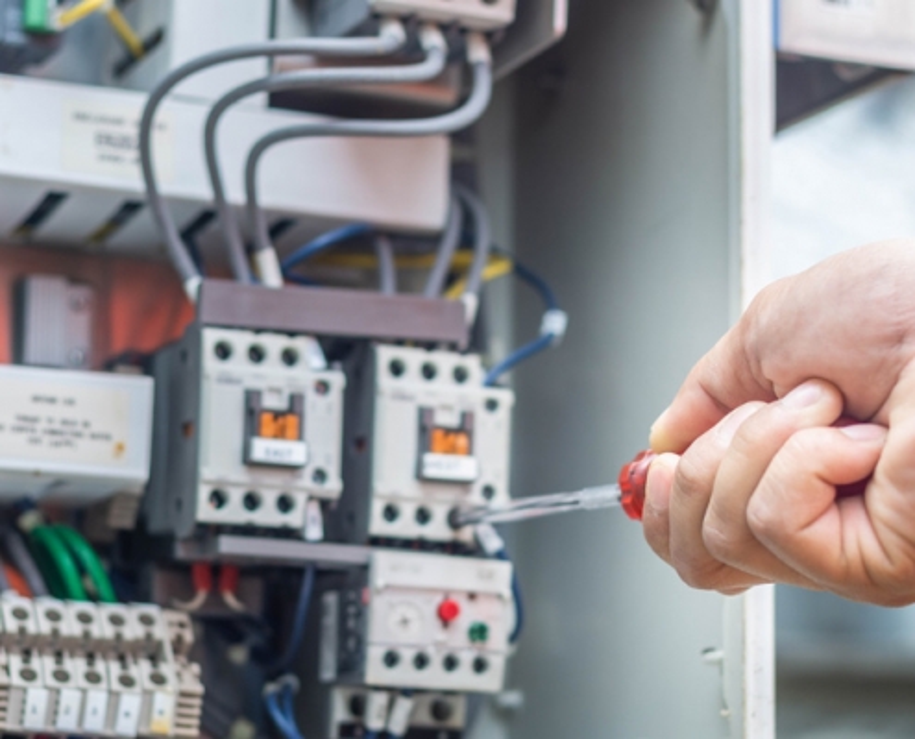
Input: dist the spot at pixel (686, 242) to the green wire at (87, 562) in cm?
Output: 28
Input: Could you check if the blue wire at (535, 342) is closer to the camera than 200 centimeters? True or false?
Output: True
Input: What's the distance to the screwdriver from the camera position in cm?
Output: 86
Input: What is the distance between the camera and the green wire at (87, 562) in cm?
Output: 102
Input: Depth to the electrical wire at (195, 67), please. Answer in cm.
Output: 97
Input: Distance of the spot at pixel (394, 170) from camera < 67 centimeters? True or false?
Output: False
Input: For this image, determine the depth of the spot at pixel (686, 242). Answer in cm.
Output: 98
